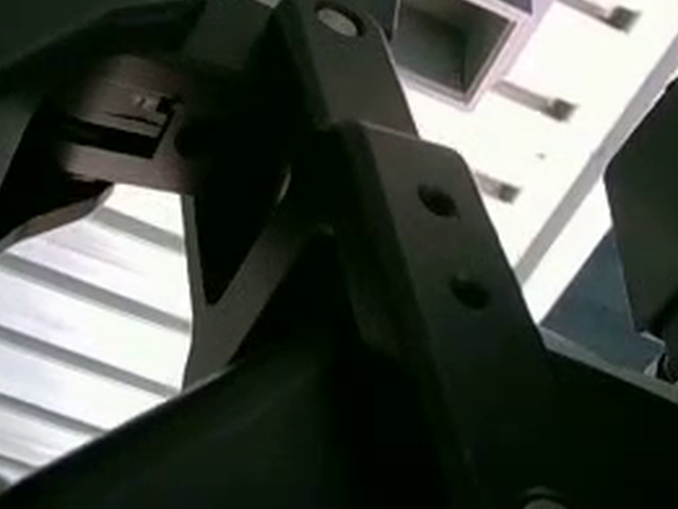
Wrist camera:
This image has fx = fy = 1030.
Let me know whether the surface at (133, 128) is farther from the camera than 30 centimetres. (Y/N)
N.
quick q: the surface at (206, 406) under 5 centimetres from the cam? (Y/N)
N.
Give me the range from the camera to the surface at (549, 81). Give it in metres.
Approximately 0.341 metres.
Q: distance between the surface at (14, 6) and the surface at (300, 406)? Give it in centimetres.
Approximately 4.7 centimetres.
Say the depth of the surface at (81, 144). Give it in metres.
Approximately 0.109 metres.
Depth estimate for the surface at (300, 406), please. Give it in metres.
Approximately 0.078 metres.
